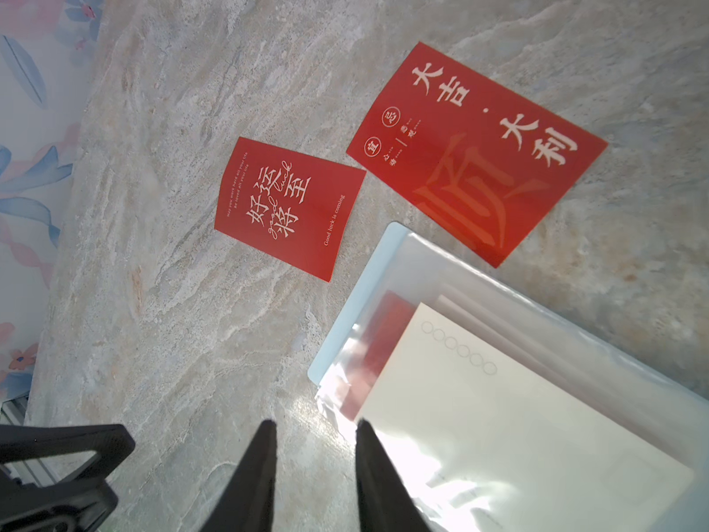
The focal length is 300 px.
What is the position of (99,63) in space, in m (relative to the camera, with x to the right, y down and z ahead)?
(-0.355, -0.263, 0.374)

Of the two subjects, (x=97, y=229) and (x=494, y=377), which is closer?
(x=494, y=377)

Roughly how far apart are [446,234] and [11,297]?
0.64m

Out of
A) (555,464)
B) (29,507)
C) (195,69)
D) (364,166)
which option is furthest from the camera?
(195,69)

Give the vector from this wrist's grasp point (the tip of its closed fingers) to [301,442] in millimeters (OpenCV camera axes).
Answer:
(-38, 97, 168)

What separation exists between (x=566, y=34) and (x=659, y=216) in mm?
122

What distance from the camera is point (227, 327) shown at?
292 millimetres

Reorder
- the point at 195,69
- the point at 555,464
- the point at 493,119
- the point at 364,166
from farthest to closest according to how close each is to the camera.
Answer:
1. the point at 195,69
2. the point at 364,166
3. the point at 493,119
4. the point at 555,464

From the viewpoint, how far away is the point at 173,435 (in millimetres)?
311

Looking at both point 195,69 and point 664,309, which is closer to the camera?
point 664,309

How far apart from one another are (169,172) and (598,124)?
0.39 metres

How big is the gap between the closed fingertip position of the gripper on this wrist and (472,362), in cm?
13.2

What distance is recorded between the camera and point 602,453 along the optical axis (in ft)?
0.58

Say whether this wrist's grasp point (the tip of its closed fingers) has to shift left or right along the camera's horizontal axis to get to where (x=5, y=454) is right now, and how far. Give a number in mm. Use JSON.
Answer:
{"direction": "left", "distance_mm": 140}

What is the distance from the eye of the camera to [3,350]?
420 mm

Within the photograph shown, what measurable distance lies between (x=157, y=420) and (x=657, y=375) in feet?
1.40

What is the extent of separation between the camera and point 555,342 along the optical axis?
18.9 cm

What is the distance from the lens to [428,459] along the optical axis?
202mm

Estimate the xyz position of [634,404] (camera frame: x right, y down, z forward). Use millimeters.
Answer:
(148, 69, 178)

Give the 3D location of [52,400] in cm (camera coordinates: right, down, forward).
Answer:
(-44.4, 18.6, 38.9)

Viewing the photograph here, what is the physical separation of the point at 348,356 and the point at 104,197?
380 millimetres

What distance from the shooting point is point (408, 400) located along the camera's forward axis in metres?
0.21

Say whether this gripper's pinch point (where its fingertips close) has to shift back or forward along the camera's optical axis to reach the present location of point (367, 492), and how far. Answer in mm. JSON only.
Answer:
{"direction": "back", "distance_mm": 23}

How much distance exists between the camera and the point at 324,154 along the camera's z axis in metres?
0.26

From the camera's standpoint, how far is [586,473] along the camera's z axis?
17.9 cm

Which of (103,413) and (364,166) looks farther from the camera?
(103,413)

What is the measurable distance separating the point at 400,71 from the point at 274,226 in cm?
15.9
